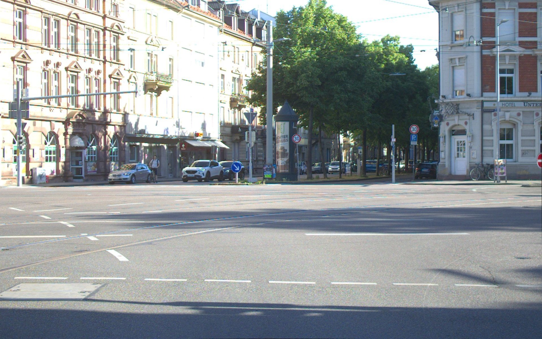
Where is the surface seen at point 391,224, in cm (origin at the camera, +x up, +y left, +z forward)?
(-115, -243, 1926)

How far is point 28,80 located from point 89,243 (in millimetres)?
44992

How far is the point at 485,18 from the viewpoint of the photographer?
57.4 m

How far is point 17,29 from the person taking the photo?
60434mm

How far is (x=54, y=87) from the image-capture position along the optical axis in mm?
65561

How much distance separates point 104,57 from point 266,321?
6510 cm

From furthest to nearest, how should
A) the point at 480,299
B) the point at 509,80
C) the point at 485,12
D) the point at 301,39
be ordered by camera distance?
the point at 301,39
the point at 509,80
the point at 485,12
the point at 480,299

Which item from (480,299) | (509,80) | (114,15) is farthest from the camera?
(114,15)

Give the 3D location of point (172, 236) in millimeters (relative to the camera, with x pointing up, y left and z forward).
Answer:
(-1184, 1625, 16278)

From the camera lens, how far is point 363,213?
2249cm

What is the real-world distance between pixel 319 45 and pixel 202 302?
59.2 meters

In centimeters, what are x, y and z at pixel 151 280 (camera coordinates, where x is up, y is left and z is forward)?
(-129, 133, 1094)

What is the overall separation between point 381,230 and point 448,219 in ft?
10.2

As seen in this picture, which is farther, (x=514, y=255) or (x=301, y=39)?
(x=301, y=39)

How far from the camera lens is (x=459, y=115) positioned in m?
59.0

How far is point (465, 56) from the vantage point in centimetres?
5859

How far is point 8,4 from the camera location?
59081mm

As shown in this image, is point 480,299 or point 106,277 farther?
point 106,277

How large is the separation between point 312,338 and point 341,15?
63.2 metres

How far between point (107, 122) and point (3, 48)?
48.0 feet

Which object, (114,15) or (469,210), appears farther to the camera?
(114,15)

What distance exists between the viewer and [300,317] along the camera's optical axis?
861 cm

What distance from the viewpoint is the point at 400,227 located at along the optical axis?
18578mm
